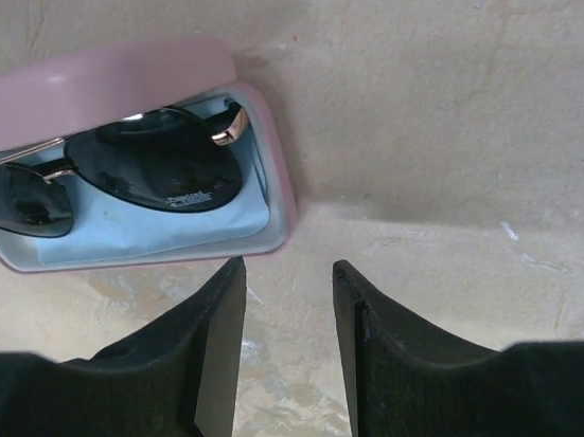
I'd like to know how much farther pixel x=311, y=274 is than pixel x=96, y=111 from where the camera is. (in cm) 10.7
distance from pixel x=58, y=269 to pixel x=556, y=130 (cm)? 23.7
What's the range from the camera to pixel x=475, y=187 (cm)? 15.0
Which object, pixel x=556, y=130 or pixel x=496, y=382, has more distance to the camera? pixel x=556, y=130
What's the as-the-crow-flies distance from pixel x=311, y=274 to pixel x=475, y=187 (cm)? 7.7
Which of pixel x=58, y=269 and pixel x=329, y=268 is at the front, depth-wise? pixel x=329, y=268
